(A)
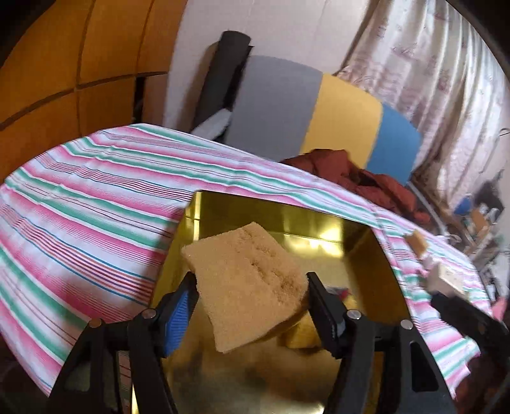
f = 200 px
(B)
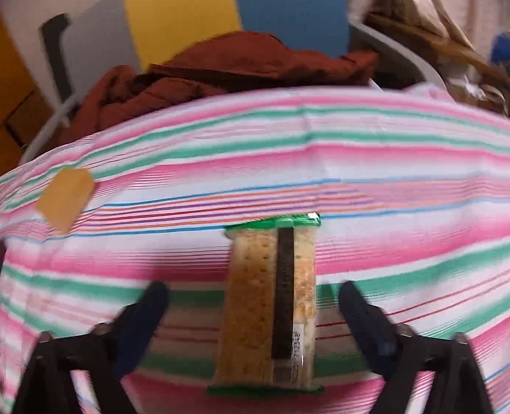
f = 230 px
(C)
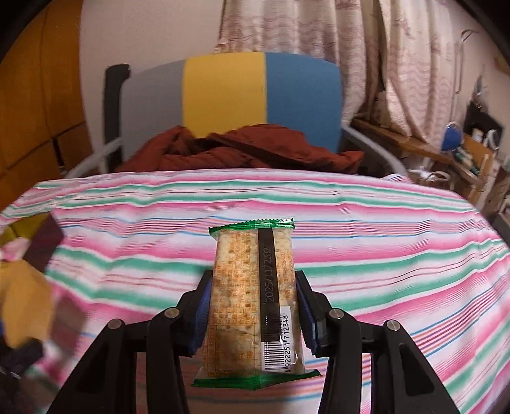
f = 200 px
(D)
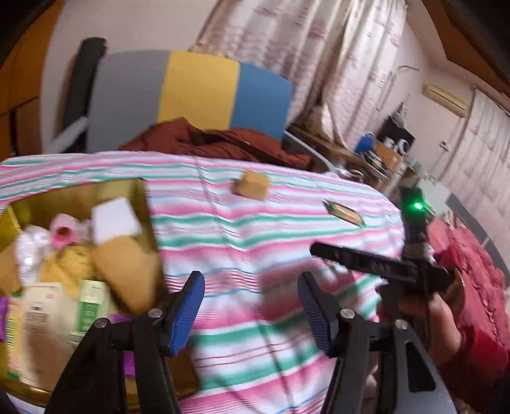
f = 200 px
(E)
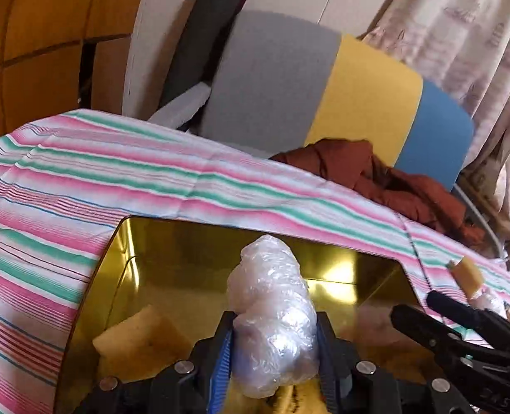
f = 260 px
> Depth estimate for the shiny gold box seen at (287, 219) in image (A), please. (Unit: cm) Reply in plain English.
The shiny gold box seen at (287, 219) in image (A) sits about 27.1 cm away.
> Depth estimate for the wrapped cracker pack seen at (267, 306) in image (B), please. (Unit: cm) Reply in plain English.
10.9 cm.
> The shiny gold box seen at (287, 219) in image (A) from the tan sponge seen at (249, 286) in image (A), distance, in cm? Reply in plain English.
Around 18.4 cm.
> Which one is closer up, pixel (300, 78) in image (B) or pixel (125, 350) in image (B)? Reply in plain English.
That's pixel (125, 350) in image (B).
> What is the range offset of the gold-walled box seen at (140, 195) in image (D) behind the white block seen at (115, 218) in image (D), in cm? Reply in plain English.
Looks like 5.5 cm.
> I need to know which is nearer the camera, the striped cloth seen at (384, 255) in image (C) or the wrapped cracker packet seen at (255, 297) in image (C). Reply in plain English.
The wrapped cracker packet is nearer the lens.
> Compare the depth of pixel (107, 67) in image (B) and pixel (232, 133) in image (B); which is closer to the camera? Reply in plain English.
Pixel (232, 133) in image (B) is nearer the lens.
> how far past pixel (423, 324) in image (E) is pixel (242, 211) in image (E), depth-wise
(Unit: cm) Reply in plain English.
Estimated 19.1 cm.
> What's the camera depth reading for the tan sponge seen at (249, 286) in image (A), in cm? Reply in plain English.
Somewhere near 9.9 cm.
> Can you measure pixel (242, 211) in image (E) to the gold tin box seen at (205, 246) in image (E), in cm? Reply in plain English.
approx 9.8 cm
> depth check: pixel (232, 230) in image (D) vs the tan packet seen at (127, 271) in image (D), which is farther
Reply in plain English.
Pixel (232, 230) in image (D), I'd say.
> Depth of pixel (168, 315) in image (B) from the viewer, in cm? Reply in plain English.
Approximately 13.0 cm.
